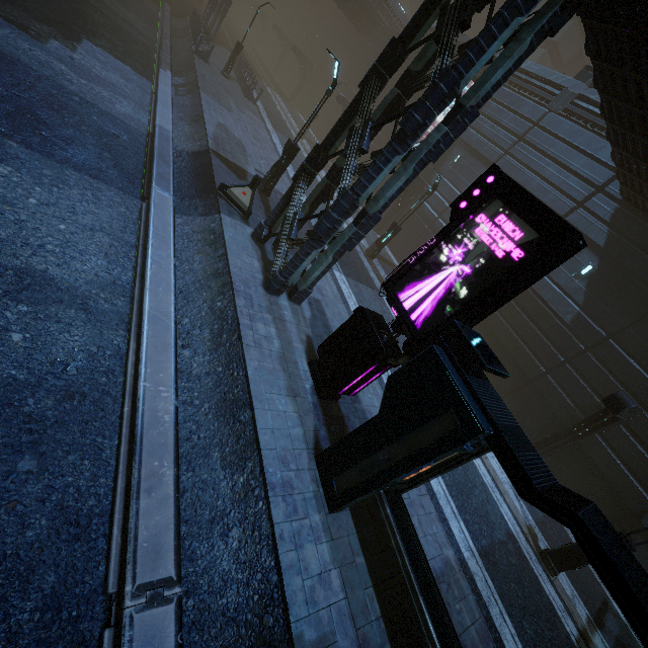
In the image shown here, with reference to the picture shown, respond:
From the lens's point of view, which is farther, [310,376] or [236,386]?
[310,376]

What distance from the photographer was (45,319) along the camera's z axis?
6.07 meters

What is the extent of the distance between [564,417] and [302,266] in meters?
13.9

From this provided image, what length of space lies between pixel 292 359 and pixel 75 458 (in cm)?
466

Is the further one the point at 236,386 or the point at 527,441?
the point at 236,386

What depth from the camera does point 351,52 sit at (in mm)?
35844

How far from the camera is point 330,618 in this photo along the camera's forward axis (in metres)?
4.98

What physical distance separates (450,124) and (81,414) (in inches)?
366

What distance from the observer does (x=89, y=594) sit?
167 inches

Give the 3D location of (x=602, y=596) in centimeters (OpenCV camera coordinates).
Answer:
(992, 970, 1152)

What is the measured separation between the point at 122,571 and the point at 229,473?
6.42ft

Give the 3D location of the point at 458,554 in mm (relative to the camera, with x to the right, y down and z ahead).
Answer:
(3254, 5588, 7859)

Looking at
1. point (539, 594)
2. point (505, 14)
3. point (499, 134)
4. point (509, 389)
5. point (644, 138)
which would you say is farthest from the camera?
point (499, 134)

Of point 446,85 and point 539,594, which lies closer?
point 446,85

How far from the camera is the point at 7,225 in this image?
6762 millimetres

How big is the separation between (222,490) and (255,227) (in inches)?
353

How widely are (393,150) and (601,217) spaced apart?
14210 mm

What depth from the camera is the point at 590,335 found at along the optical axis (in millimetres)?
14594

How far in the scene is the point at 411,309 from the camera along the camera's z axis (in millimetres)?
6957

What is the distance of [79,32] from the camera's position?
15.2 metres

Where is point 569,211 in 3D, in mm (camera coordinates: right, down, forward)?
(12492, -5744, 16484)

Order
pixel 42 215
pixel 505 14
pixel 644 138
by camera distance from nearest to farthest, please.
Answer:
1. pixel 505 14
2. pixel 42 215
3. pixel 644 138

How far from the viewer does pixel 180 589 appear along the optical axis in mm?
4312
